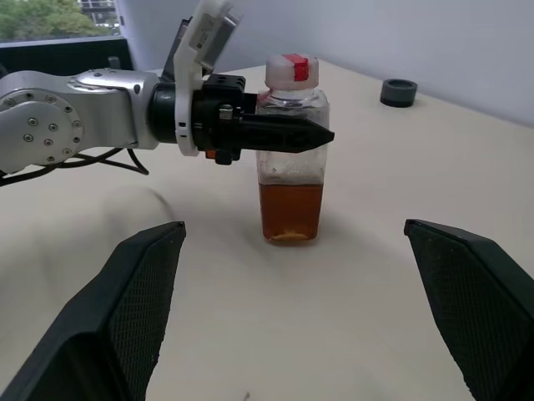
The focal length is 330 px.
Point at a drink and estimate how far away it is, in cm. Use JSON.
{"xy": [289, 206], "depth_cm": 28.3}
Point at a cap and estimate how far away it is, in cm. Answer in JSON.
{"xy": [289, 71], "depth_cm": 22.8}
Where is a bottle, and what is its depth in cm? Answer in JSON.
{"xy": [289, 179], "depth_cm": 26.6}
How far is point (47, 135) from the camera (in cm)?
23.3
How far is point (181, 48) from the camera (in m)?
0.220
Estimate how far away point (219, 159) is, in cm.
26.5
